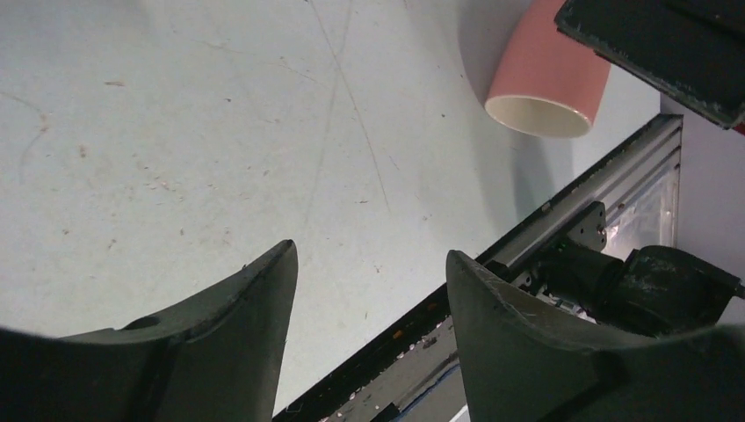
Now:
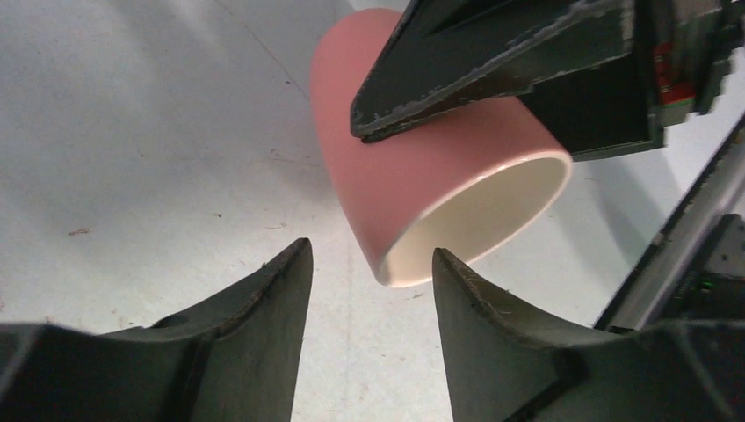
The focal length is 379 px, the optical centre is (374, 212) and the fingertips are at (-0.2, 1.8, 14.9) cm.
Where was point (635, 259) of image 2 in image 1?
[523, 217]
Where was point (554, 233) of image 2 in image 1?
[473, 181]
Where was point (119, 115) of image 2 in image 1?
out of view
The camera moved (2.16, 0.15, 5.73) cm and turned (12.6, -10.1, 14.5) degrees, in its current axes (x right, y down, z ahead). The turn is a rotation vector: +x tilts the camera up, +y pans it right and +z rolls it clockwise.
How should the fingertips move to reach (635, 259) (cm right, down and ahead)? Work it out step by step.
In image 1: (523, 217)
Lens distortion: small, but the parallax is too slight for a reliable depth
Depth by eye ~ 29.4 cm
Right of the camera ~ 20.5 cm
Down from the camera ~ 3.7 cm
From the fingertips = (right, down, depth) - fingertips = (20.5, 3.7, 29.4) - (-0.2, 1.8, 14.9) = (20.7, 1.9, 14.5) cm
Would the fingertips close on that exact spot? no
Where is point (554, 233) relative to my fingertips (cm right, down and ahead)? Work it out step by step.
In image 1: (473, 181)
Lens distortion: small
Without the rotation = (473, 181) rotated by (-12.6, 10.1, -14.5) degrees = (547, 230)
Disparity in x = 547 - 554 = -7 px, too small to triangulate
Depth by eye ~ 26.2 cm
Right of the camera ~ 12.6 cm
Down from the camera ~ 1.5 cm
From the fingertips = (right, down, depth) - fingertips = (12.6, 1.5, 26.2) - (-0.2, 1.8, 14.9) = (12.8, -0.3, 11.3) cm
Would the fingertips close on that exact spot? no
